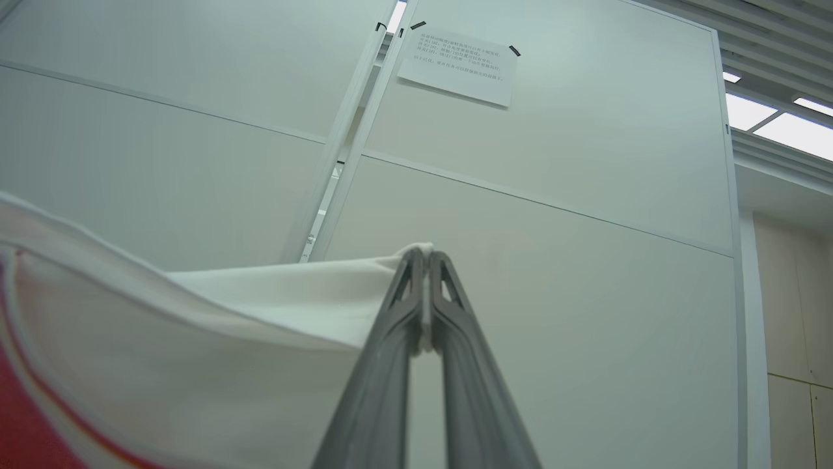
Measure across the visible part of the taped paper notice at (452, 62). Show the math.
True span ≈ 33.3 cm
Endpoints: (404, 49), (513, 79)
Span in the image = √((513 − 404)² + (79 − 49)²) = 113 px
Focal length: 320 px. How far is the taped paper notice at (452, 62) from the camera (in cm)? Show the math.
Depth = focal length × true span / span in the image = 320 × 33.3 / 113 = 94.3 cm
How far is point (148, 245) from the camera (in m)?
0.675
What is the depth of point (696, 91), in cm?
100.2
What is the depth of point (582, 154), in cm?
89.4
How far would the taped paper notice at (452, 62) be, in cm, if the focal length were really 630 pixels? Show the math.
Depth = focal length × true span / span in the image = 630 × 33.3 / 113 = 185.7 cm
